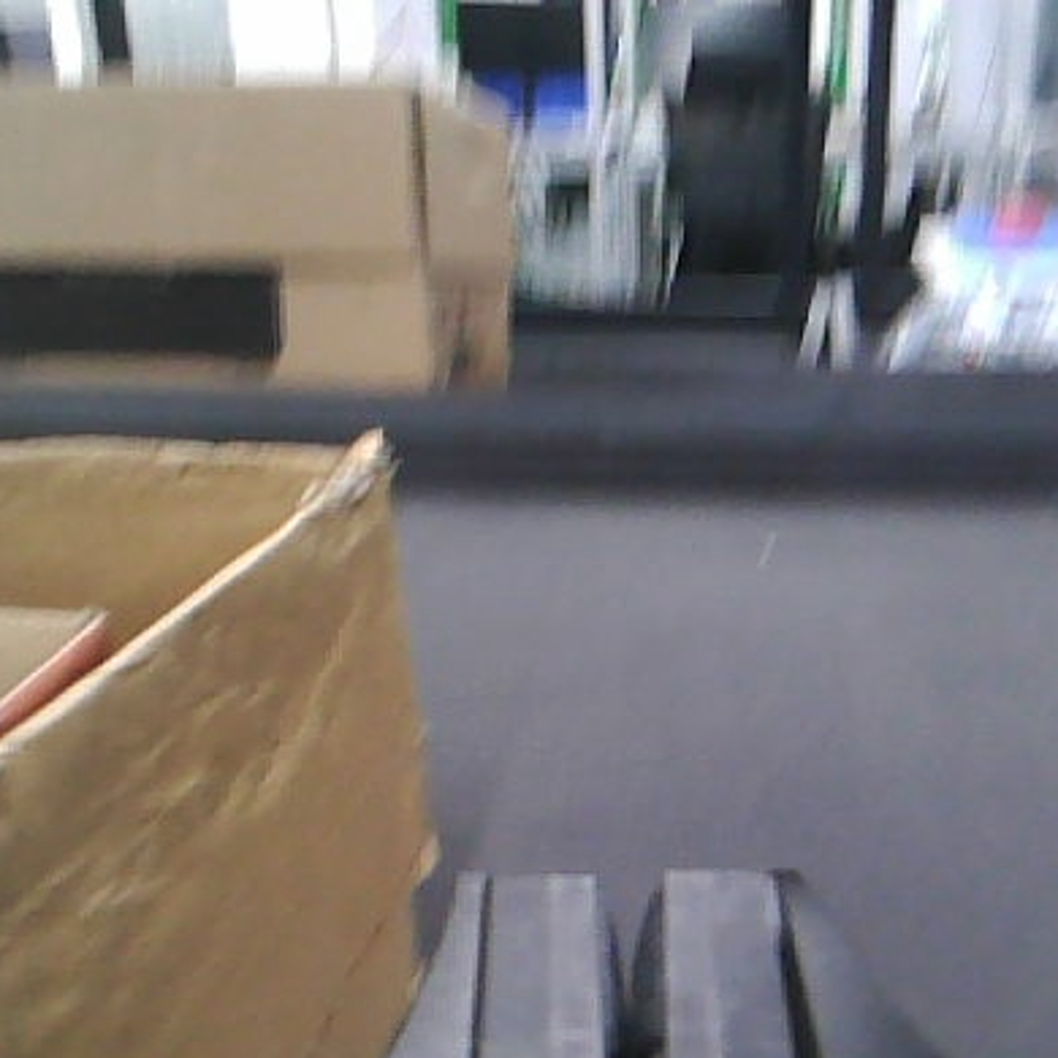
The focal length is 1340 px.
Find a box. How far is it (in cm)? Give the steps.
Location: (310, 237)
Opposite edges: (155, 88), (155, 378)
Span in pixels = 378 − 88 = 290 px
Physical span ≈ 22.3 cm
Depth = focal length × physical span ÷ span in pixels = 1340 × 22.3 ÷ 290 = 103.0 cm
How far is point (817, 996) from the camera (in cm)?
9.4
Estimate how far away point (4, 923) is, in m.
0.222
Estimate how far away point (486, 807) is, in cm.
59.4
